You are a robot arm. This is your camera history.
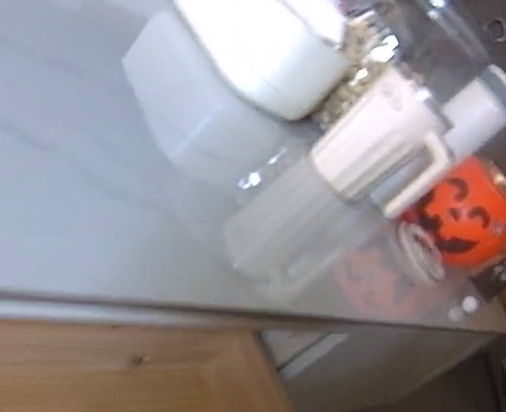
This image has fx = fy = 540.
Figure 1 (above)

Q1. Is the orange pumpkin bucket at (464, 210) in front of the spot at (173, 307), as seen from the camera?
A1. No.

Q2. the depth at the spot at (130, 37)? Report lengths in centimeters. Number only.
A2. 45

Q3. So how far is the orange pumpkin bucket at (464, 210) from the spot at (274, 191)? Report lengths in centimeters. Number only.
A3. 31

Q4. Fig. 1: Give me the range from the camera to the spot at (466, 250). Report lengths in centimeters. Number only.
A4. 64

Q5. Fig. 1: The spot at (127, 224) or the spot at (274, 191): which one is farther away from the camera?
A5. spot at (274, 191)

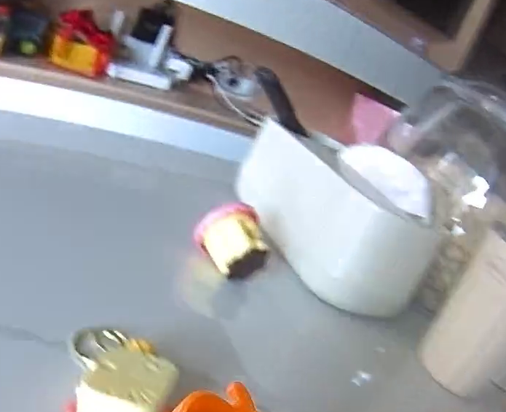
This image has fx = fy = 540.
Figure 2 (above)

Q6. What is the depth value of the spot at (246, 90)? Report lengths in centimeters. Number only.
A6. 198

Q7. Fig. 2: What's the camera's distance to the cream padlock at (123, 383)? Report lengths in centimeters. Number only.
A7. 23

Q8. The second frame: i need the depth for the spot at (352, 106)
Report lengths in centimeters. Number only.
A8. 210

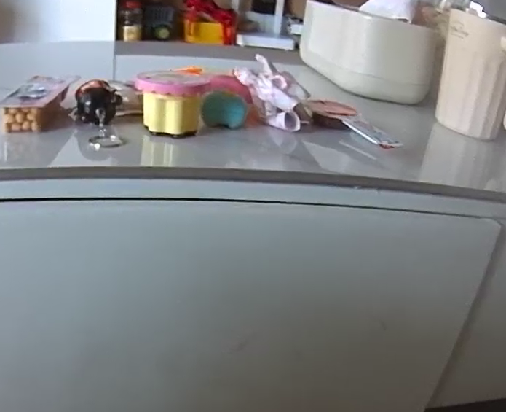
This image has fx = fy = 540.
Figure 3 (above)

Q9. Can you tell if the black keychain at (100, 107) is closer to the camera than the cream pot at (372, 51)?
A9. Yes.

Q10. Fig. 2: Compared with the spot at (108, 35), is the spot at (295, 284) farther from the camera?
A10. No.

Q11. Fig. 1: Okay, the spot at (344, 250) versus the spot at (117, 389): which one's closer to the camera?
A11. spot at (117, 389)

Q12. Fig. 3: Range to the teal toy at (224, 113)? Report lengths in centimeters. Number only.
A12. 43

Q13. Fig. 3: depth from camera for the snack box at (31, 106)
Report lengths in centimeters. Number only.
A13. 37

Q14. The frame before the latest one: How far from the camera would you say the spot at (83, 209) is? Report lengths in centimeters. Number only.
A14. 42

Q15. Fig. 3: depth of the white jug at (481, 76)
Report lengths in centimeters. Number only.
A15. 54

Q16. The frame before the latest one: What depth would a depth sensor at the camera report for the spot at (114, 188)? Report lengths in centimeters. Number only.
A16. 48

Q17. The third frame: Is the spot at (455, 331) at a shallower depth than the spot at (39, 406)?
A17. No.

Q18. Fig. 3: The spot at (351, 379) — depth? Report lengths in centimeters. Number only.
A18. 46

